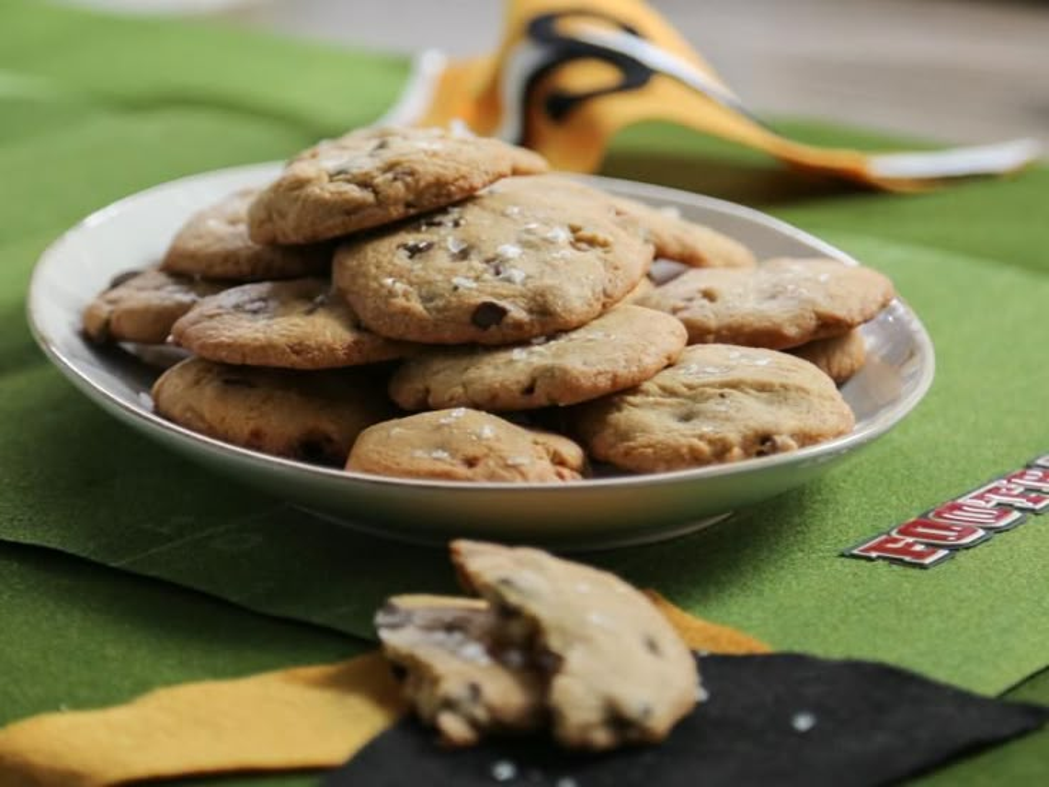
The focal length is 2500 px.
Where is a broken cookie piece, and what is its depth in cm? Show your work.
Position in the image: (586, 643)
Endpoints: (458, 541), (674, 723)
Apparent size = √((674 - 458)² + (723 - 541)²) = 282 px
Physical size ≈ 5.9 cm
Distance from the camera = focal length · physical size / apparent size = 2500 · 5.9 / 282 = 52.3 cm
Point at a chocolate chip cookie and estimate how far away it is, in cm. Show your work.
Position in the image: (496, 267)
Endpoints: (342, 290), (644, 241)
Apparent size = √((644 - 342)² + (290 - 241)²) = 306 px
Physical size ≈ 7.4 cm
Distance from the camera = focal length · physical size / apparent size = 2500 · 7.4 / 306 = 60.5 cm
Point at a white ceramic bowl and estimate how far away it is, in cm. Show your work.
Position in the image: (456, 499)
Endpoints: (36, 335), (898, 421)
Apparent size = √((898 - 36)² + (421 - 335)²) = 866 px
Physical size ≈ 20.4 cm
Distance from the camera = focal length · physical size / apparent size = 2500 · 20.4 / 866 = 58.9 cm
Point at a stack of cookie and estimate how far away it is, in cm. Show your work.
Position in the image: (483, 322)
Endpoints: (101, 294), (854, 351)
Apparent size = √((854 - 101)² + (351 - 294)²) = 755 px
Physical size ≈ 18.2 cm
Distance from the camera = focal length · physical size / apparent size = 2500 · 18.2 / 755 = 60.3 cm
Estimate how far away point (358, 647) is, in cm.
55.9
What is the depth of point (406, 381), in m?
0.594
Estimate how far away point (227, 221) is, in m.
0.669
